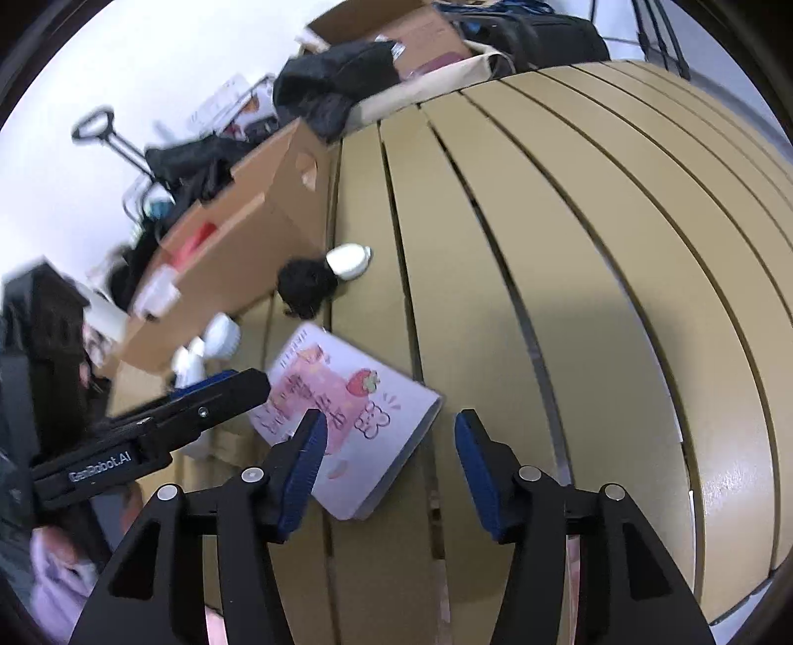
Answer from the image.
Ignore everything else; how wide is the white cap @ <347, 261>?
3.1 cm
